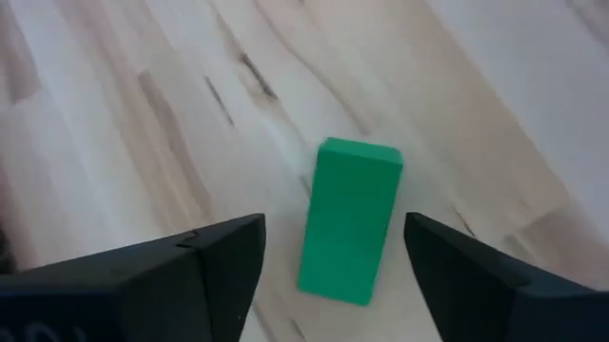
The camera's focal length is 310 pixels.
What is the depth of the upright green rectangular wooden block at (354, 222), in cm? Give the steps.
Physical span ≈ 2.9 cm
Edges: (308, 215), (387, 228)
Apparent span = √((387 - 308)² + (228 - 215)²) = 80 px
Distance = focal length · physical span / apparent span = 310 · 2.9 / 80 = 11.2 cm
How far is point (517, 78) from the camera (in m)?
0.125
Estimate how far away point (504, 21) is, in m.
0.128
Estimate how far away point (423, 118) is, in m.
0.128
